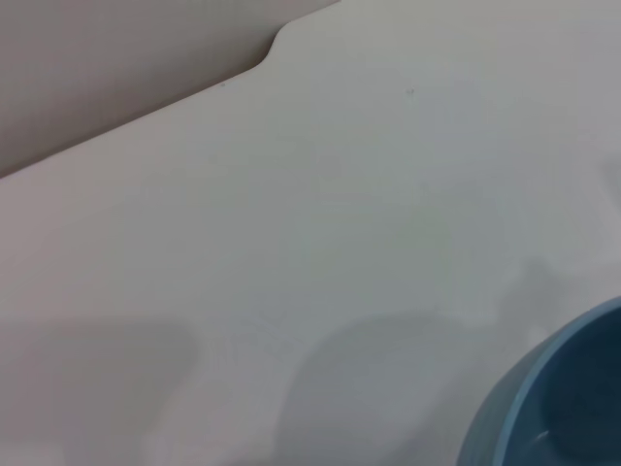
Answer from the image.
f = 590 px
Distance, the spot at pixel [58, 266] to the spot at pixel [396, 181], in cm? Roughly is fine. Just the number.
21
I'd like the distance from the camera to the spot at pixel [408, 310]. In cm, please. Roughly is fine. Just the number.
33
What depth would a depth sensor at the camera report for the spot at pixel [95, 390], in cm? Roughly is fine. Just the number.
27
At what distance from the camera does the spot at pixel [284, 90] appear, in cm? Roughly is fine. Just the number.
41
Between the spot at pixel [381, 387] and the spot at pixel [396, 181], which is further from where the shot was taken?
spot at pixel [396, 181]
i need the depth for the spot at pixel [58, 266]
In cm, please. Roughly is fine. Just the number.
30
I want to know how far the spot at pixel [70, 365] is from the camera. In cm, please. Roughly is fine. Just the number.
28
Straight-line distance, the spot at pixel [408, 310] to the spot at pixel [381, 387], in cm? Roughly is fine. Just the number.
5
